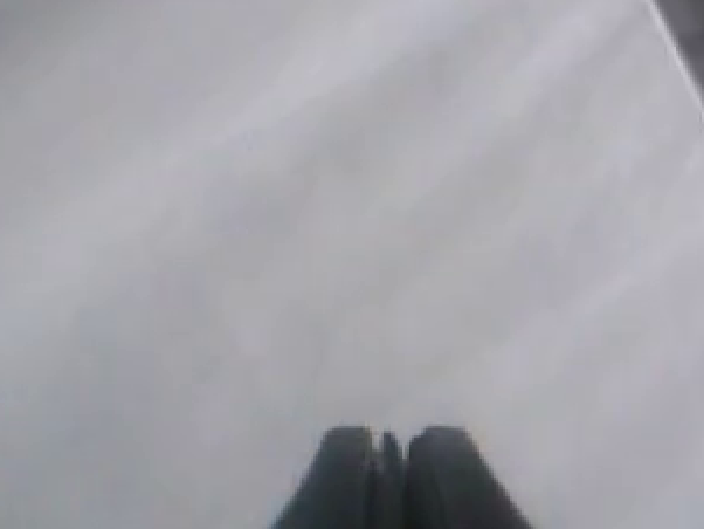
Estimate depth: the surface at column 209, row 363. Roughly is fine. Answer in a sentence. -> The camera is 73 cm from the surface at column 209, row 363.
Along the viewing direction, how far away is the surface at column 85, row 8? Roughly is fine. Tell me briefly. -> About 69 cm.
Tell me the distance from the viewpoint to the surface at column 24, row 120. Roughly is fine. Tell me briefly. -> 68 cm.
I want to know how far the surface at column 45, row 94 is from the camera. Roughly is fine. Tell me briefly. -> Maybe 68 cm.
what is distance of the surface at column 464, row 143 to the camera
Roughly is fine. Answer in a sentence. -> I'd say 79 cm.
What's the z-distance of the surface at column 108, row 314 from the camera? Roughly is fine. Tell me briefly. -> Maybe 71 cm.
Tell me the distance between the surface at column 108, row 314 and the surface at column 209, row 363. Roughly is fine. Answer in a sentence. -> They're about 7 cm apart.
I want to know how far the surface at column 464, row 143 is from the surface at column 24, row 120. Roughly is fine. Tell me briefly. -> 29 cm or so.
